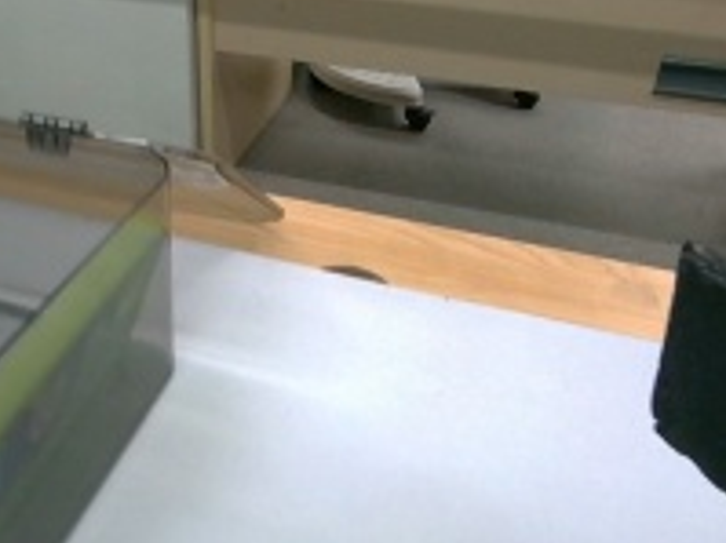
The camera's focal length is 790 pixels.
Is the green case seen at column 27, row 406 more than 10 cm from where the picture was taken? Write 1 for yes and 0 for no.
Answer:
1
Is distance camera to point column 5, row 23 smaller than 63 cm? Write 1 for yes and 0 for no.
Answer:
0
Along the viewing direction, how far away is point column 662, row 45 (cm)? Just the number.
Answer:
130.7
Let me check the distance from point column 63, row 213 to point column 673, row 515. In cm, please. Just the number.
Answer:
26.4
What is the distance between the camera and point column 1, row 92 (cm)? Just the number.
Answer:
160.2
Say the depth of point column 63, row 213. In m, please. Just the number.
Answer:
0.327
